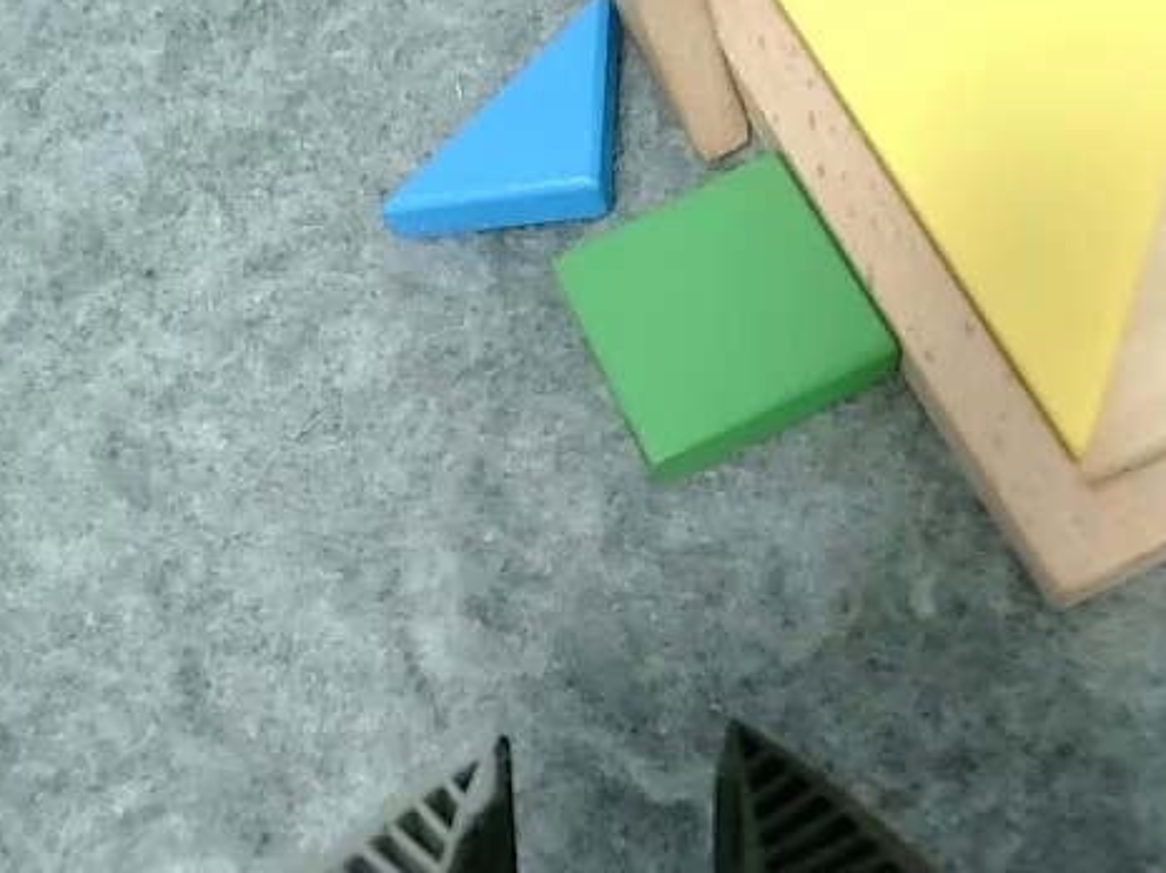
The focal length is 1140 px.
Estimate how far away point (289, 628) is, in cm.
16.1
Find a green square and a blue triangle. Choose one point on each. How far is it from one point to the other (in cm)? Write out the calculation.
Green square: pixel (725, 314), depth: about 15.1 cm
Blue triangle: pixel (520, 154), depth: about 16.2 cm
Difference across the image: about 3.8 cm
Depth difference = 16.2 - 15.1 = 1.1 cm
Total distance = sqrt(difference across the image^2 + depth difference^2) = sqrt(3.8^2 + 1.1^2) = 4.0 cm
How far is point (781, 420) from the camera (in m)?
0.148
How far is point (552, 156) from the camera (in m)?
0.161
